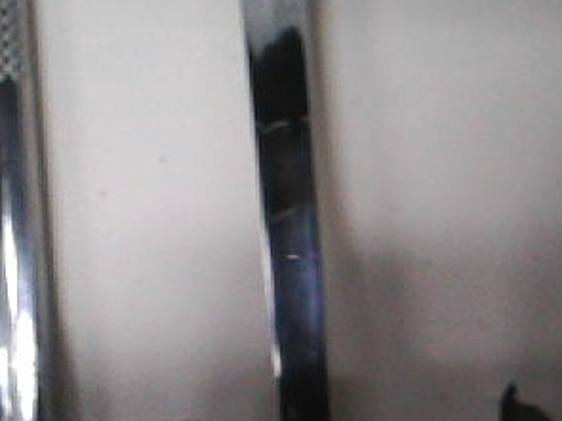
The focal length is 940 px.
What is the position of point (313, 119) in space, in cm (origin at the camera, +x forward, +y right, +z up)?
(12.4, 0.4, 1.2)

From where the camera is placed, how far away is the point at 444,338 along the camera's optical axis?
12.6 cm

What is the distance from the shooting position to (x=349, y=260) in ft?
0.413

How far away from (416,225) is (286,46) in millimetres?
29

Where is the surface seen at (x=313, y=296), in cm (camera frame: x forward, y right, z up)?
(12.7, 0.4, -1.2)

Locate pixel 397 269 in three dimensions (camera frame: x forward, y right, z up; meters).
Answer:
(0.125, 0.016, -0.008)

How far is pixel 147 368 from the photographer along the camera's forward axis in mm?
131

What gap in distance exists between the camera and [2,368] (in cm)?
13.3

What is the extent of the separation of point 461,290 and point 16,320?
6.1 centimetres

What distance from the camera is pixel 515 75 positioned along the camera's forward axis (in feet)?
0.396

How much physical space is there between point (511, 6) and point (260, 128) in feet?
0.119

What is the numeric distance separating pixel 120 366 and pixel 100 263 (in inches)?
0.58

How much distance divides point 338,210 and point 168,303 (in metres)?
0.027

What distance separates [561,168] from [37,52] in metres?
0.071

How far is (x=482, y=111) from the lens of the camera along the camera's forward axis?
122 millimetres

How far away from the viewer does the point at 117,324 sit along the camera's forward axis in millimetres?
131

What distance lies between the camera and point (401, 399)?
127 millimetres

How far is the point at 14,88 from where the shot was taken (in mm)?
127
